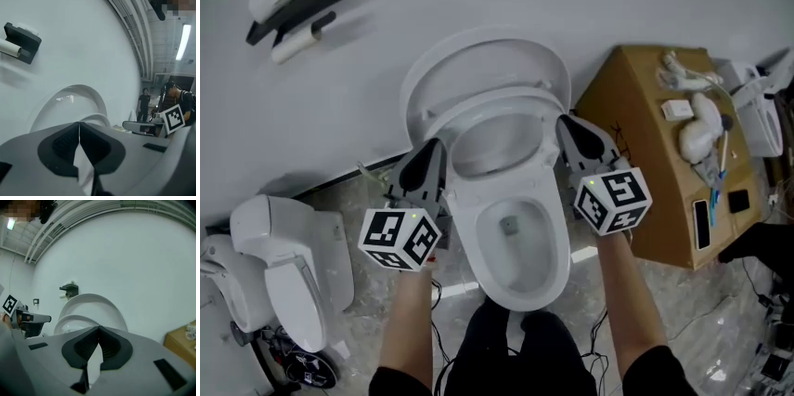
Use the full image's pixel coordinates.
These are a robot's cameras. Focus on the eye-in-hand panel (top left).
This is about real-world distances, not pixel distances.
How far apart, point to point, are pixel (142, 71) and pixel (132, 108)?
Approx. 165.4 cm
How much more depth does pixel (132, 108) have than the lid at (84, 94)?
Approx. 206.2 cm
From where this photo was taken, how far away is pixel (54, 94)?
Approx. 13.6 cm
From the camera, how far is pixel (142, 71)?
Approx. 277.9 cm
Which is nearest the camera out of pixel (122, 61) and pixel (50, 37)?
Pixel (50, 37)
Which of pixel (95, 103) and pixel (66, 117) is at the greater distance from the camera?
Pixel (95, 103)
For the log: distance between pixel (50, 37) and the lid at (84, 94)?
Approx. 36.1 cm
